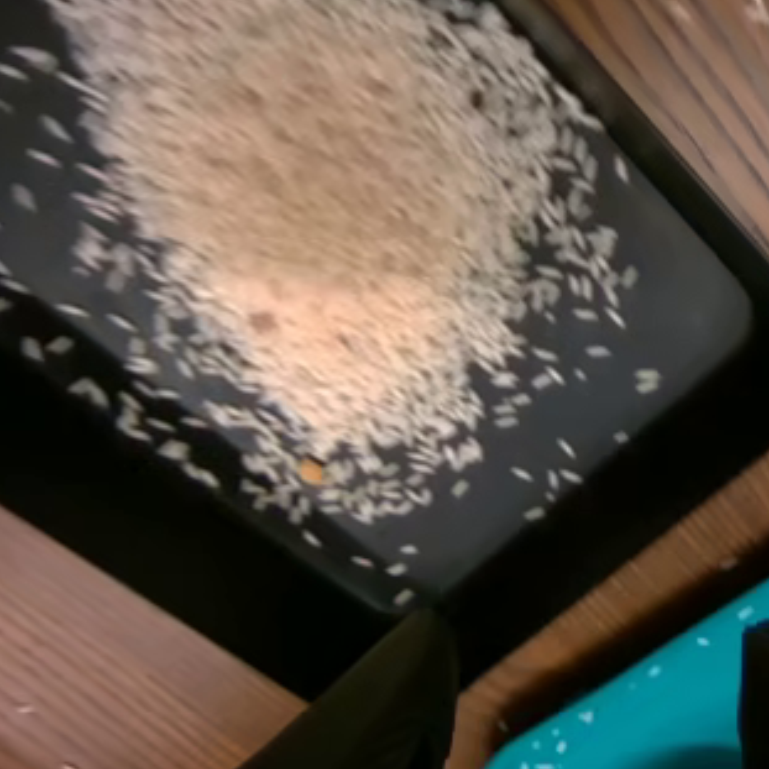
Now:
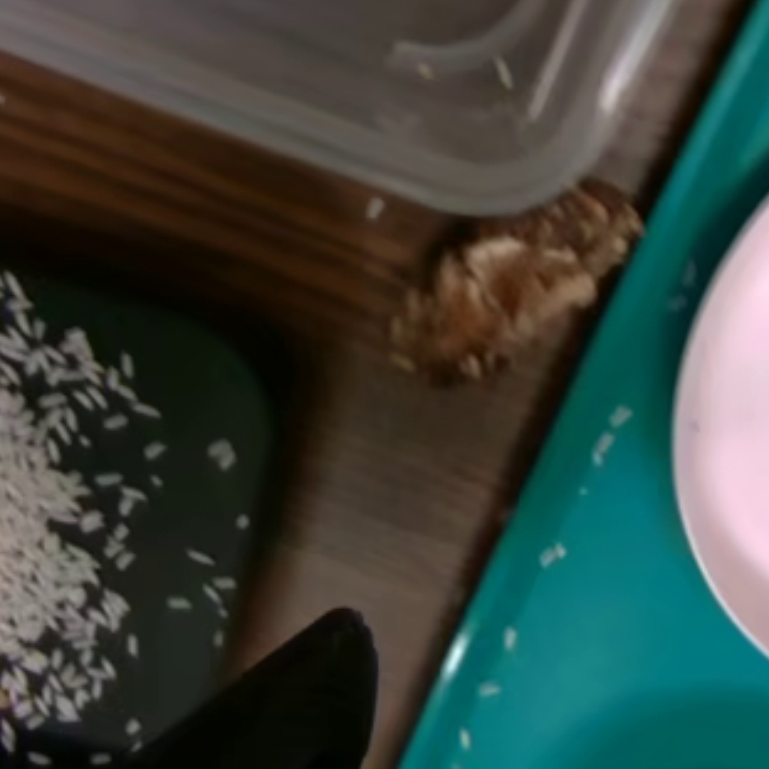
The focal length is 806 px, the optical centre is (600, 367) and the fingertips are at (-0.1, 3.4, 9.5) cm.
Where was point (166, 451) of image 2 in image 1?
[606, 356]
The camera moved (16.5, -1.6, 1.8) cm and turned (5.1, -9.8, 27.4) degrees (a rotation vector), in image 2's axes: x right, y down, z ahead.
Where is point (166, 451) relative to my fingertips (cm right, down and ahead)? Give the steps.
Same point in image 1: (606, 356)
Lens distortion: small
With the camera's turn undone = (606, 356) rotated by (-5.1, 9.8, -27.4) degrees = (752, 391)
Shift in x = 752 - 166 = 586 px
Pixels from centre = 752 - 600 = 152 px
Depth = (focal length · move right - pixels from centre · move ahead) / shift = (806 · 16.5 - 152 · 1.8) / 586 = (13299 - 273.6) / 586 = 13025.4 / 586 = 22.2 cm
Right of the camera = (x - centre x) · depth / focal length = (166 - 600) · 22.2 / 806 = -12.0 cm
Down from the camera = (y - centre y) · depth / focal length = (451 - 367) · 22.2 / 806 = 2.3 cm
Offset = (right, down, depth) - fingertips = (-12.0, 2.3, 22.2) - (-0.1, 3.4, 9.5) = (-11.9, -1.1, 12.7) cm
Would the fingertips close on that exact spot? no
